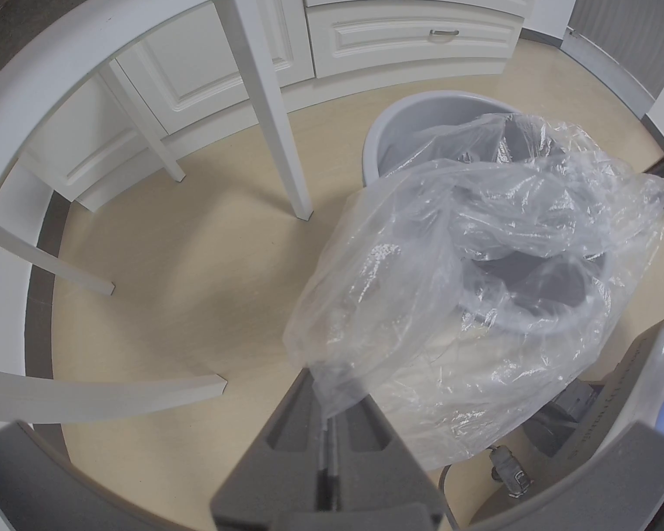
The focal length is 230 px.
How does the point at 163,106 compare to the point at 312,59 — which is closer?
the point at 163,106

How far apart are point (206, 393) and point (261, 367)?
9.1 cm

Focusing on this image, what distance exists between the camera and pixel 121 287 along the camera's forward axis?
39.2 cm

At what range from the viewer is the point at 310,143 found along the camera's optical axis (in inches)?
19.03

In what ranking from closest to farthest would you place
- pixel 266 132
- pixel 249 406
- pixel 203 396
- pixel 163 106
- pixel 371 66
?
pixel 266 132 → pixel 203 396 → pixel 249 406 → pixel 163 106 → pixel 371 66

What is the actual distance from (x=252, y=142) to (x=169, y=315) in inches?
17.55

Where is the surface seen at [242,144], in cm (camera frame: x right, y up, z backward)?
(-23.0, 30.9, -50.6)

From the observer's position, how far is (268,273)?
37.8cm

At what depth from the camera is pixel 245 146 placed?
50.1 centimetres

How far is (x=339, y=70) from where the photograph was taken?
453mm

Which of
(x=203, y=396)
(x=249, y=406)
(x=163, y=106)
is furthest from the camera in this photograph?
(x=163, y=106)

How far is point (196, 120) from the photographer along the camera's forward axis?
17.03 inches

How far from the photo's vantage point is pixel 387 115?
16.3cm

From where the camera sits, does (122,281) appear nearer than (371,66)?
Yes

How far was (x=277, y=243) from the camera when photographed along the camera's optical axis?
396 millimetres

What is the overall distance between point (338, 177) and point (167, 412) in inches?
22.03

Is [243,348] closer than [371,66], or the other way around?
[243,348]

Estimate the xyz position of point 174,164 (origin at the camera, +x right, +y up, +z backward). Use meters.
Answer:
(-0.382, 0.240, -0.442)

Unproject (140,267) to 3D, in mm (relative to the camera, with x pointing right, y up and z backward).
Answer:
(-426, -11, -405)

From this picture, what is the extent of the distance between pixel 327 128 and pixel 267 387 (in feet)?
1.85

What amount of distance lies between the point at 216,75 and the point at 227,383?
2.022 feet

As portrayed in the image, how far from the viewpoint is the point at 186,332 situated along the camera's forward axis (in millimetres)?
352

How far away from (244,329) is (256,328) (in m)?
0.02
